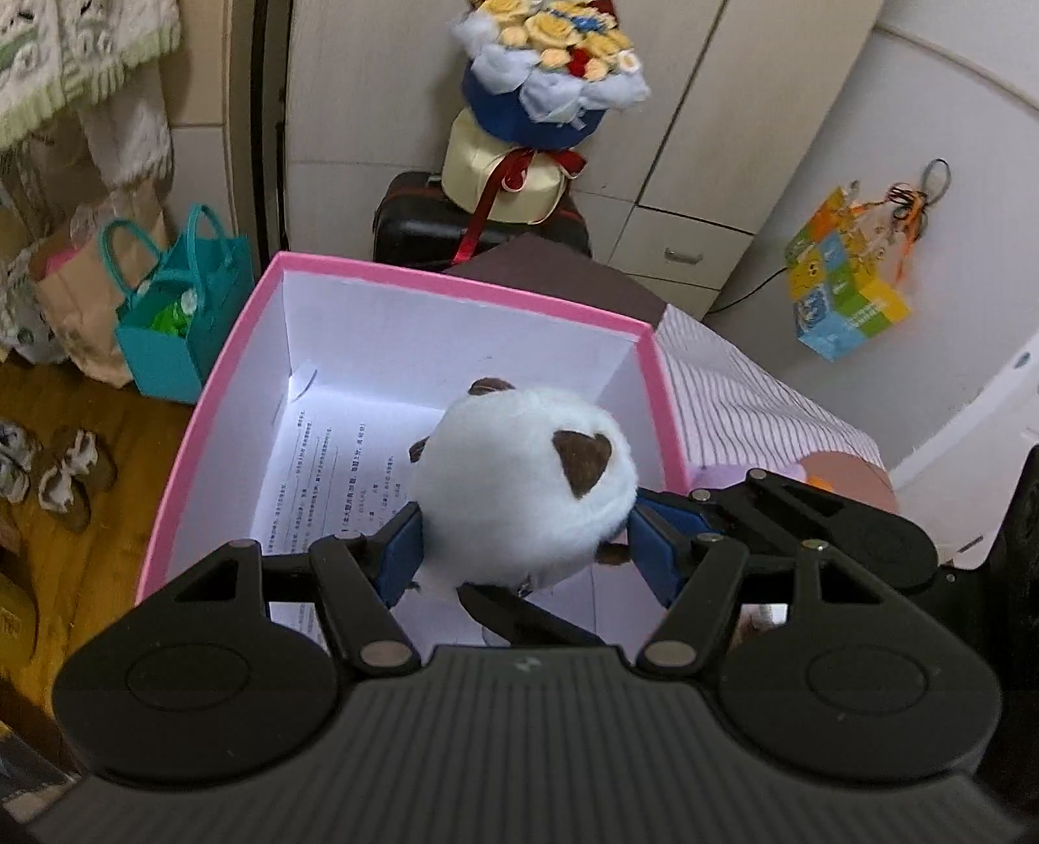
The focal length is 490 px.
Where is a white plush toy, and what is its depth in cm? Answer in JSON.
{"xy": [519, 480], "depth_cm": 12.8}
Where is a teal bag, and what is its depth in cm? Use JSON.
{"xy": [175, 311], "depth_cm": 70.2}
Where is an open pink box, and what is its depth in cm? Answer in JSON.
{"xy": [454, 285], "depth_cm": 23.5}
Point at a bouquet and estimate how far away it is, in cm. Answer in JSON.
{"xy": [552, 58], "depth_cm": 44.8}
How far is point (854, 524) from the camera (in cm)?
13.4
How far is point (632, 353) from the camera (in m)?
0.26
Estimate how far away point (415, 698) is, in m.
0.05
